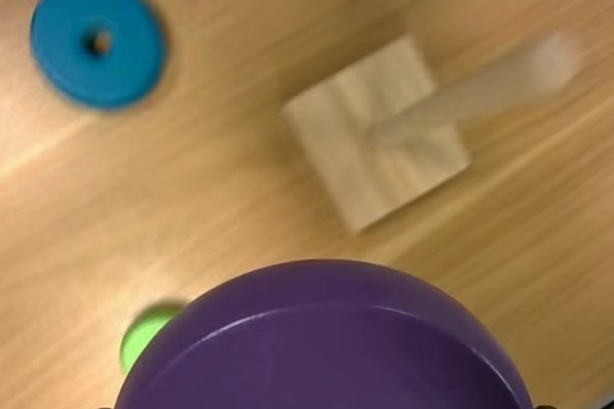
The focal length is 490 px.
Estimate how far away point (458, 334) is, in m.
0.074
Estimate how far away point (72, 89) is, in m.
0.254
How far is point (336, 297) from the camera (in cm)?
7.3
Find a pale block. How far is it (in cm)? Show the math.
Position in the image: (370, 180)
Edge pixels: (344, 69), (417, 197)
Apparent size = sqrt((417 - 344)^2 + (197 - 69)^2) = 147 px
Actual size: about 8.4 cm
Depth = focal length * actual size / apparent size = 490 * 8.4 / 147 = 28.0 cm
